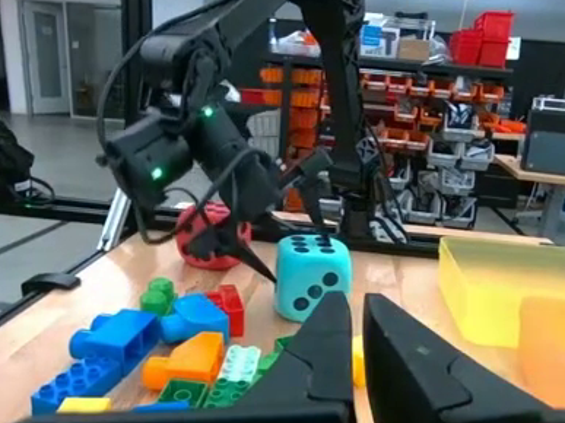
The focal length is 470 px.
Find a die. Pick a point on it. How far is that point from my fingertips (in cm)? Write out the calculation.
Where the fingertips would meet: at (361, 311), depth: about 10.9 cm
Die: at (314, 257), depth: about 50.9 cm
Forward = object depth - fingertip depth = 50.9 - 10.9 = 40.0 cm
Right of the fingertips: about -1.1 cm
Down from the fingertips: about 1.0 cm
Distance = sqrt(forward^2 + right^2 + down^2) = sqrt(40.0^2 + (-1.1)^2 + 1.0^2) = 40.0 cm
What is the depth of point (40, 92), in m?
4.917
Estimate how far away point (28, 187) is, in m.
0.830
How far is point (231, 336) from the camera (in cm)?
48.7
